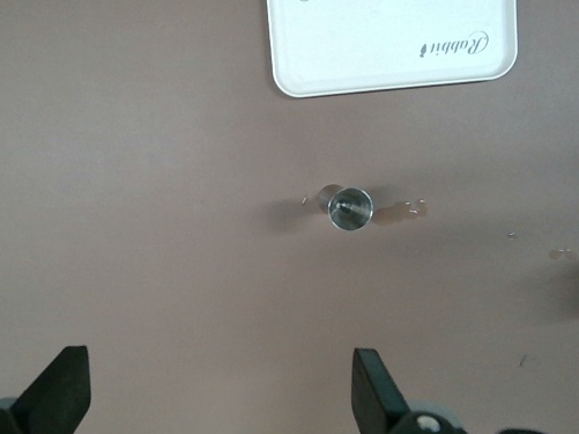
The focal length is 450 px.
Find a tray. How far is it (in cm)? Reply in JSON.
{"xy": [390, 50], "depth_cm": 57.3}
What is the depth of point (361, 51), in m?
0.574
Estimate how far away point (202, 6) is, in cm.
57.6
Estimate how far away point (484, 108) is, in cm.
57.7
